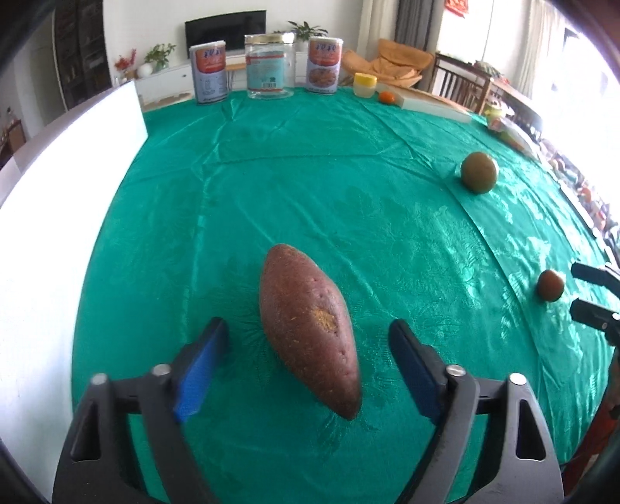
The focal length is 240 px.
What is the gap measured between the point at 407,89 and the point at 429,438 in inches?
23.14

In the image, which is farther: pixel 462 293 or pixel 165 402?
pixel 462 293

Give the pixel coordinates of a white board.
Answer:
(50,217)

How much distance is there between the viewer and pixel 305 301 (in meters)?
0.095

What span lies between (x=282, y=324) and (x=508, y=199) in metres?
0.326

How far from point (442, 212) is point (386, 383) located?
159 mm

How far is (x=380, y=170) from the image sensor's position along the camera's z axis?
0.729 feet

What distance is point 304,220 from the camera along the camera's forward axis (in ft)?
0.568

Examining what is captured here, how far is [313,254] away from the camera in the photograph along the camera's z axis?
0.511ft

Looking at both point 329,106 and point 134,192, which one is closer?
point 134,192

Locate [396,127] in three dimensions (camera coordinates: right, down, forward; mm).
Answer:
(135, -193, 304)

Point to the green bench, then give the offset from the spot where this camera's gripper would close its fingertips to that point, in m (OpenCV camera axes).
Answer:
[349, 202], offset (0.035, -0.079, 0.059)

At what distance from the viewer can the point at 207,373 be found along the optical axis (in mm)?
85

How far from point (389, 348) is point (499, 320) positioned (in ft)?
0.322

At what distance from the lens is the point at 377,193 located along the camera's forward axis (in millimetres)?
199

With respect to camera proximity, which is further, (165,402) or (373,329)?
(373,329)

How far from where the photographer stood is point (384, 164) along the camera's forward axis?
23.0 cm

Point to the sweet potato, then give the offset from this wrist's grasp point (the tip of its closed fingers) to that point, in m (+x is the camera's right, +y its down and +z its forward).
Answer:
(308, 330), offset (0.001, -0.007, -0.042)

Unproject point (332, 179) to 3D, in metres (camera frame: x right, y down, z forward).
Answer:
(0.023, -0.070, 0.207)

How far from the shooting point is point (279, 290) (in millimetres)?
100
